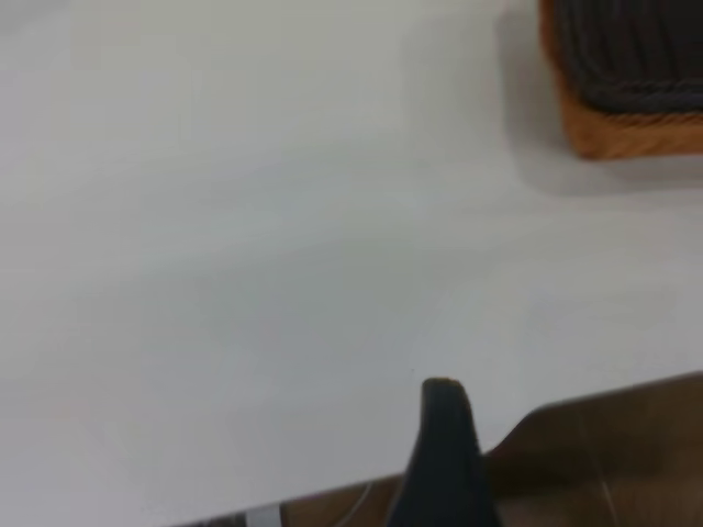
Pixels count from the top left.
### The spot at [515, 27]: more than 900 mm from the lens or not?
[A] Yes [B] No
[B]

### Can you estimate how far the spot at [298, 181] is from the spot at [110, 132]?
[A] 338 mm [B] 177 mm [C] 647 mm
[B]

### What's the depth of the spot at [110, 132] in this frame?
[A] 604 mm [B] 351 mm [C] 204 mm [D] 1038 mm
[A]

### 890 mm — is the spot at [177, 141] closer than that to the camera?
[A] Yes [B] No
[A]

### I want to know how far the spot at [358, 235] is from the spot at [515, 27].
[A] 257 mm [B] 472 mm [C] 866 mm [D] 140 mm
[A]

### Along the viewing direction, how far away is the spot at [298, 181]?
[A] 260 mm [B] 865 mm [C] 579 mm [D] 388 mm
[C]

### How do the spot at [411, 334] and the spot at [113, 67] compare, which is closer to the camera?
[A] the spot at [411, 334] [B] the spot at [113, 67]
[A]

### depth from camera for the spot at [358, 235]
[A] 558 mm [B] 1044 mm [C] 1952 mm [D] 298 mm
[A]

